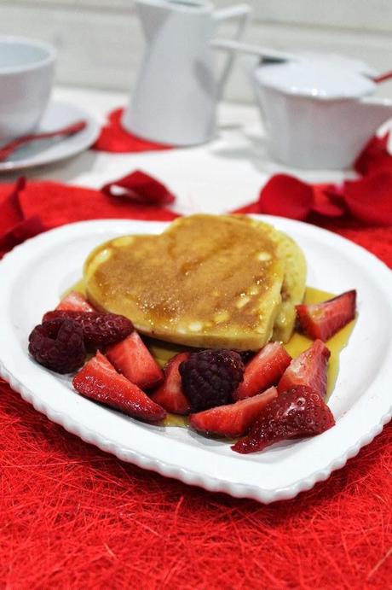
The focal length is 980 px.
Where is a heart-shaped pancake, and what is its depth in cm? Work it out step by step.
Pixel: (200, 282)
Endpoints: (84, 278), (304, 283)
Span in pixels = sqrt((304 - 84)^2 + (283 - 278)^2) = 220 px
Actual span ≈ 9.6 cm
Depth = focal length * actual span / span in pixels = 980 * 9.6 / 220 = 42.8 cm
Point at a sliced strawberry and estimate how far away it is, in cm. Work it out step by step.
Pixel: (287, 420)
Endpoints: (232, 446), (324, 402)
Span in pixels = sqrt((324 - 232)^2 + (446 - 402)^2) = 102 px
Actual span ≈ 3.8 cm
Depth = focal length * actual span / span in pixels = 980 * 3.8 / 102 = 36.5 cm
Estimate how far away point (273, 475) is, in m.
0.345
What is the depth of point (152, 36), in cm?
61.1
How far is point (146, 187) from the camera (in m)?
0.550
